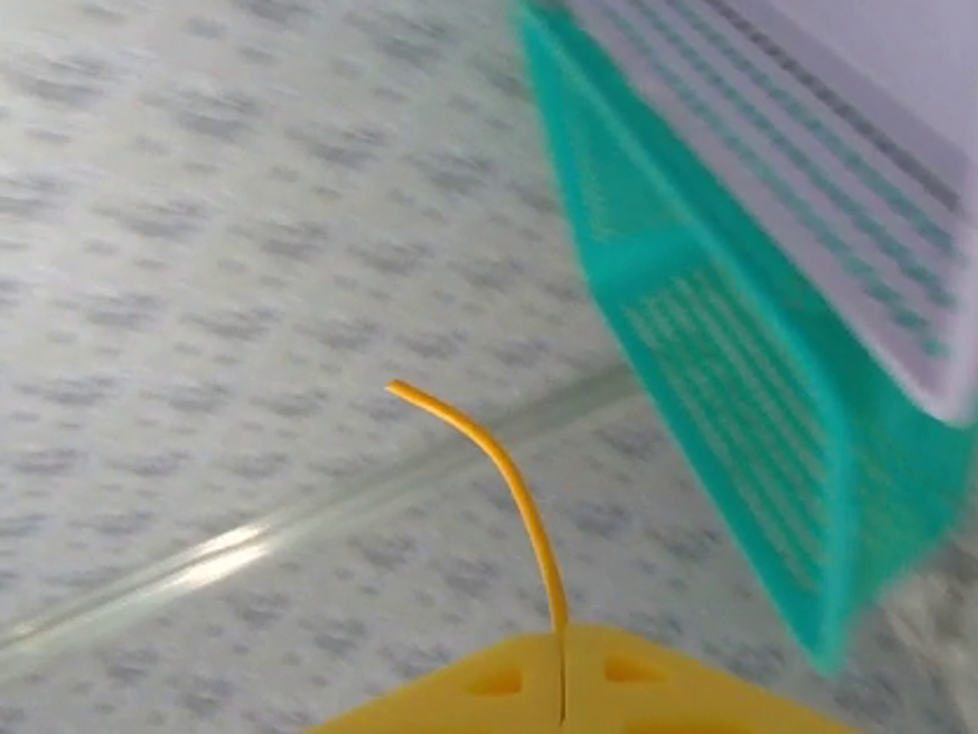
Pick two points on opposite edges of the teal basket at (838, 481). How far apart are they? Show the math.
Physical size ≈ 30.0 cm
Edge pixels: (594, 42), (914, 561)
Apparent size = √((914 - 594)² + (561 - 42)²) = 610 px
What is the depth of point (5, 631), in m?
0.861
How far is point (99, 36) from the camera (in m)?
0.506
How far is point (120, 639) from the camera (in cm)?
86.2
